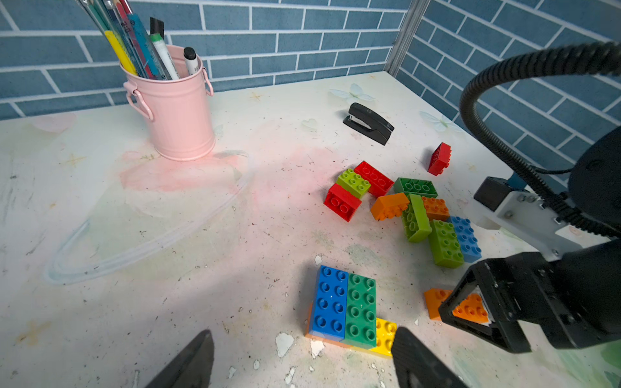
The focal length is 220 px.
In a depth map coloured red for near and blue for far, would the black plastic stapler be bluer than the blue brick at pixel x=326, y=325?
Yes.
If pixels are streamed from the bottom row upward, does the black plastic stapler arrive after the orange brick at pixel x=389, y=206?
Yes.
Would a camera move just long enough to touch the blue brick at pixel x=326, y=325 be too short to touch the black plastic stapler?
Yes.
